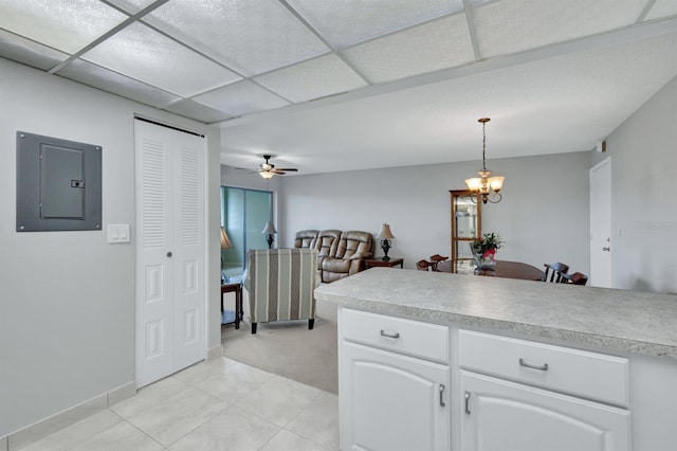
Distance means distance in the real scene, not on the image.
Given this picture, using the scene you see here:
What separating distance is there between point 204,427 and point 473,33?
2.69 metres

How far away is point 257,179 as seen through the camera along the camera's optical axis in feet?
22.7

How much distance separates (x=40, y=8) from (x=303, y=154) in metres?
3.68

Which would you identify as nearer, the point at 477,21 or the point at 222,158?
the point at 477,21

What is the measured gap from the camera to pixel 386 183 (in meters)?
6.30

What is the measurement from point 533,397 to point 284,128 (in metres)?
3.28

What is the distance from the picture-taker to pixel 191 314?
264cm

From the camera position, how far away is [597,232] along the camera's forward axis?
14.0ft

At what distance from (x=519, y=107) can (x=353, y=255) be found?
13.1 feet

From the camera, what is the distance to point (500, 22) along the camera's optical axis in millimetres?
1457

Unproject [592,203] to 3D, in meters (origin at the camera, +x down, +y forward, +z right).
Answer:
(-0.32, 4.45, 3.74)

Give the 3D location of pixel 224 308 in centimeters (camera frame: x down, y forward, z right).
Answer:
(123, 449, -168)

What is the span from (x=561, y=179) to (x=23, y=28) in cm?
609

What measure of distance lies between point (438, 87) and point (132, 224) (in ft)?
8.38

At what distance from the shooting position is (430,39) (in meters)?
1.59

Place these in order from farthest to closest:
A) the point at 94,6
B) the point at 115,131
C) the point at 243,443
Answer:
the point at 115,131, the point at 243,443, the point at 94,6

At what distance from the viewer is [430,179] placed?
19.1ft

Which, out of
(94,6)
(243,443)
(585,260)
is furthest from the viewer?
(585,260)

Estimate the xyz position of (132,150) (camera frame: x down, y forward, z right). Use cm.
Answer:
(-55, 224, -152)

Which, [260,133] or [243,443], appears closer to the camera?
[243,443]

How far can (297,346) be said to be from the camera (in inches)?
121

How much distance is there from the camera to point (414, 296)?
4.65 feet

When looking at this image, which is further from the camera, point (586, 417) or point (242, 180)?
point (242, 180)
